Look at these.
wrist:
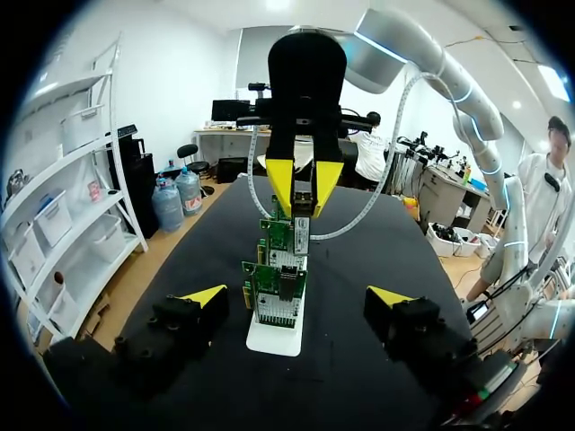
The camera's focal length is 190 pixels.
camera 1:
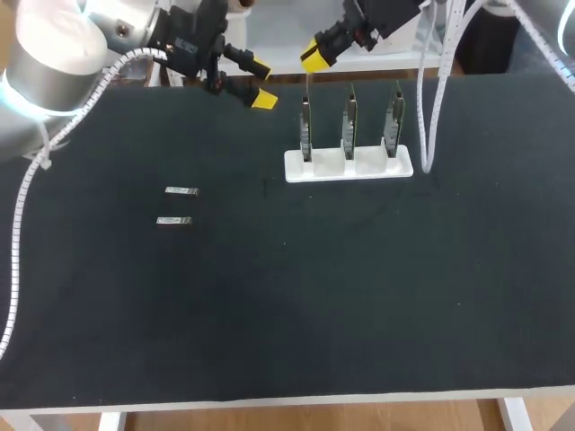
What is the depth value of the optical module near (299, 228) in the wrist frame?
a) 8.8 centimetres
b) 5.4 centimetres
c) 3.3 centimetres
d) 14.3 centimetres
d

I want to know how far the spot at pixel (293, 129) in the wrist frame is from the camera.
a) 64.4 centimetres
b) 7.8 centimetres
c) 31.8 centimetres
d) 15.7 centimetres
d

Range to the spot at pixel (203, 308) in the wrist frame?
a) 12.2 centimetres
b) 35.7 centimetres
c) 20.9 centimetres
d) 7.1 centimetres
d

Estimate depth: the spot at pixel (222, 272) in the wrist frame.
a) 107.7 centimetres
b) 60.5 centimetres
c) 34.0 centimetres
c

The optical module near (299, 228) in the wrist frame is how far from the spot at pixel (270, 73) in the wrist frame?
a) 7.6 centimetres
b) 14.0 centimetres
b

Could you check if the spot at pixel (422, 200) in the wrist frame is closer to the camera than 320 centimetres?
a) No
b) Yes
b

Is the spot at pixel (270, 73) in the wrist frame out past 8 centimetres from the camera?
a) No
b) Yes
b

